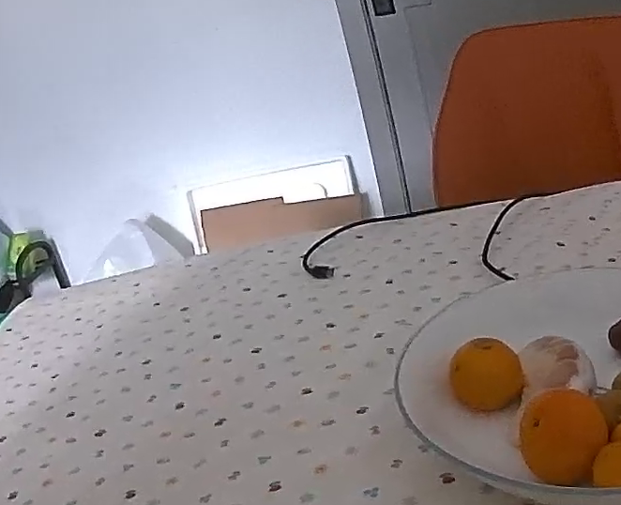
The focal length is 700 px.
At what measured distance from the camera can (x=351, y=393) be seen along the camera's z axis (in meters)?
0.413

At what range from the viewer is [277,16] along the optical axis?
70.02 inches

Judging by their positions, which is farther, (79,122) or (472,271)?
(79,122)

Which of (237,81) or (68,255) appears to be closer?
(237,81)

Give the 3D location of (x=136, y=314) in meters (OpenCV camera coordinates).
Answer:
(-0.157, 0.054, 0.621)

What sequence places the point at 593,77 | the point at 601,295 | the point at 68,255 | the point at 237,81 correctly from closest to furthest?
the point at 601,295
the point at 593,77
the point at 237,81
the point at 68,255

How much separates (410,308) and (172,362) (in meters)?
0.179

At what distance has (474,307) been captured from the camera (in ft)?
1.337

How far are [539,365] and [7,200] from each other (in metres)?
2.015

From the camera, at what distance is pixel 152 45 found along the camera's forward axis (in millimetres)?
1845

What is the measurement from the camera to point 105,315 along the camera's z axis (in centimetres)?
64.2

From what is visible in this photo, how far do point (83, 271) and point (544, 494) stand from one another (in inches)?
79.42

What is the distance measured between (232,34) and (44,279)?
93.3cm

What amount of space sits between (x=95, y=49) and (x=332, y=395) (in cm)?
170.7

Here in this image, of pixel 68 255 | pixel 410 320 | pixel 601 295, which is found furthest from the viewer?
pixel 68 255

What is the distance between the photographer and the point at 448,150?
2.630 feet

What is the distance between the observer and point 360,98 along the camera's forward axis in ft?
5.973

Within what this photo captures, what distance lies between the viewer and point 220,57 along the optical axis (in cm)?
183.6

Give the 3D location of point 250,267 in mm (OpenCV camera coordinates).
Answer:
(-56, 14, 659)

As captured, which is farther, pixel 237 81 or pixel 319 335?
pixel 237 81

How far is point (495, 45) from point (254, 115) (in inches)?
44.11

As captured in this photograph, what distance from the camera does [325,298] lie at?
54.8 centimetres

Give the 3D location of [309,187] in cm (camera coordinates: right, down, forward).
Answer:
(-0.3, -18.0, 192.3)
